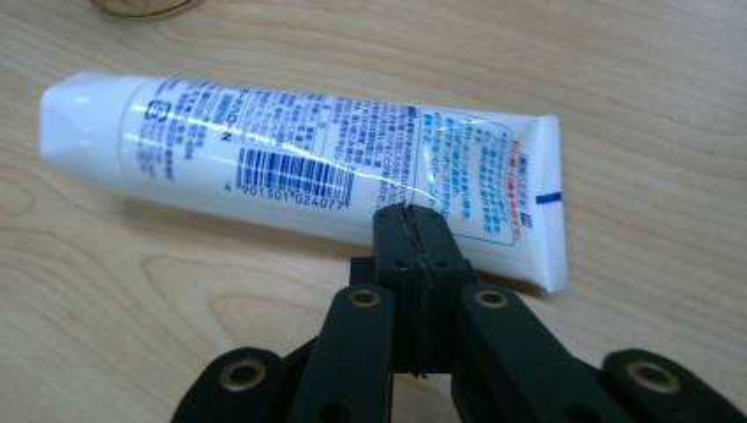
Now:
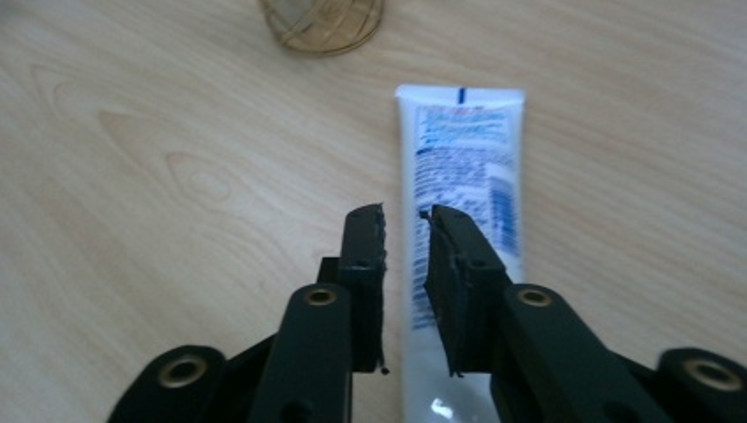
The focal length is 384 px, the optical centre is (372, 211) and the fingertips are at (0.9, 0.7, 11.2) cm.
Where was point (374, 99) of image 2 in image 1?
[218, 63]
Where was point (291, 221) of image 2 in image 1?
[115, 227]
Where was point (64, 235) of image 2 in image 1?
out of view
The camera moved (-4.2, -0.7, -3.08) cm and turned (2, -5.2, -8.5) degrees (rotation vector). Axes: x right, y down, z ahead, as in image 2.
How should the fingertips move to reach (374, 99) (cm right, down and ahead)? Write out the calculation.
Same point in image 1: (218, 63)
Lens distortion: small
Without the rotation = (218, 63) rotated by (-2, 5.2, 8.5) degrees = (280, 64)
Shift in x = 280 - 374 = -94 px
Pixels from centre = 280 - 372 = -92 px
Depth = (focal length * move right - pixels from centre * move ahead) / shift = (384 * (-4.2) - (-92) * (-3.08)) / (-94) = (-1612.8 - 283.36) / (-94) = -1896.16 / (-94) = 20.2 cm
Right of the camera = (x - centre x) * depth / focal length = (374 - 372) * 20.2 / 384 = 0.1 cm
Down from the camera = (y - centre y) * depth / focal length = (99 - 211) * 20.2 / 384 = -5.9 cm
Offset = (right, down, depth) - fingertips = (0.1, -5.9, 20.2) - (0.9, 0.7, 11.2) = (-0.8, -6.6, 9.0) cm
Between the fingers? no
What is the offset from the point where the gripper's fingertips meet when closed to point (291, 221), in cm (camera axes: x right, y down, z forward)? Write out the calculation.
Same point in image 1: (115, 227)
Lens distortion: small
Without the rotation = (115, 227) rotated by (-2, 5.2, 8.5) degrees = (162, 206)
Shift in x = 162 - 291 = -129 px
Pixels from centre = 162 - 372 = -210 px
Depth = (focal length * move right - pixels from centre * move ahead) / shift = (384 * (-4.2) - (-210) * (-3.08)) / (-129) = (-1612.8 - 646.8) / (-129) = -2259.6 / (-129) = 17.5 cm
Right of the camera = (x - centre x) * depth / focal length = (291 - 372) * 17.5 / 384 = -3.7 cm
Down from the camera = (y - centre y) * depth / focal length = (221 - 211) * 17.5 / 384 = 0.5 cm
Offset = (right, down, depth) - fingertips = (-3.7, 0.5, 17.5) - (0.9, 0.7, 11.2) = (-4.6, -0.2, 6.3) cm
Between the fingers? no
